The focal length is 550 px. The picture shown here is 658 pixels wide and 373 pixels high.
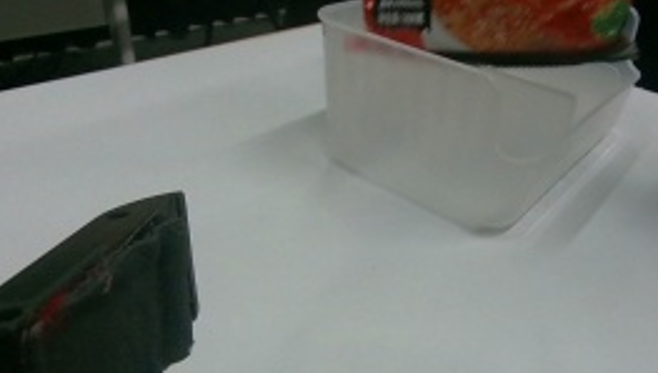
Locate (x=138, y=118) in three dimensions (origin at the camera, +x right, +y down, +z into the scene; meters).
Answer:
(-0.127, -0.046, 0.391)

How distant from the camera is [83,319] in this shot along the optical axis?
66 millimetres

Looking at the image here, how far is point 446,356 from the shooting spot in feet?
0.71

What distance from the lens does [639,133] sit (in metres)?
0.41

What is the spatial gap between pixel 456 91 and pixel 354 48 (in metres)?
0.06

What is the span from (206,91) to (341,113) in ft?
0.52

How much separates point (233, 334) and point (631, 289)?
0.630 ft

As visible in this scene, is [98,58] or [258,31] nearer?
[98,58]

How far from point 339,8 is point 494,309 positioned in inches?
7.52

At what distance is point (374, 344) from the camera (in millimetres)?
224

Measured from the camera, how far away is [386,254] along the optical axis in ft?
0.90

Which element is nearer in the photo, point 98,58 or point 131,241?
point 131,241

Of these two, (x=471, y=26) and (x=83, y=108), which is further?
(x=83, y=108)

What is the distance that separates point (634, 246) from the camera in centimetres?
28.3

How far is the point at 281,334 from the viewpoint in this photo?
0.23 meters

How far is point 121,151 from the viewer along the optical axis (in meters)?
0.35

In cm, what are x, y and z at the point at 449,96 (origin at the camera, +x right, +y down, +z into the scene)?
(5.9, -4.4, 26.1)

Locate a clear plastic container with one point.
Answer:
[476, 143]
